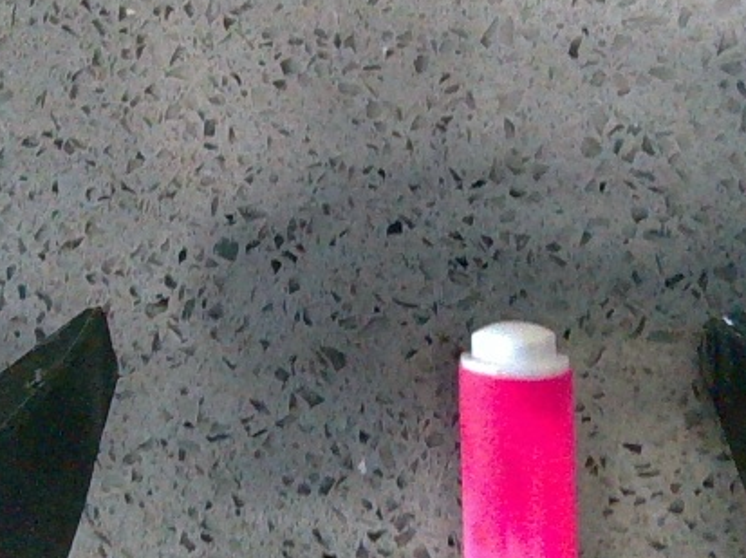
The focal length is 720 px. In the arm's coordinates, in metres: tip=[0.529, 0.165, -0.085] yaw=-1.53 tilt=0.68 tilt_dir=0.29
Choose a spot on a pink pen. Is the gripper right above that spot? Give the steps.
Pink pen: at (519, 474)
Spot straight below the gripper: (399, 334)
Error right in the image ~ 0.016 m
Error up in the image ~ -0.016 m
Image right, in the arm's axes = (cos(yaw), sin(yaw)) = (cos(-1.53), sin(-1.53)) = (0.041, -0.999)
Image up, in the arm's axes = (-sin(yaw), cos(yaw)) = (0.999, 0.041)
Move = error right * image right + error up * image up = 0.016 * (0.041, -0.999) + (-0.016) * (0.999, 0.041) = (-0.015, -0.017) m
Target = tip + move = (0.529, 0.165) + (-0.015, -0.017) = (0.514, 0.148) m
Distance to move = sqrt((-0.015)**2 + (-0.017)**2) = 0.023 m
Lined up (within 0.02 m)? 0.023 >= 0.02, so no
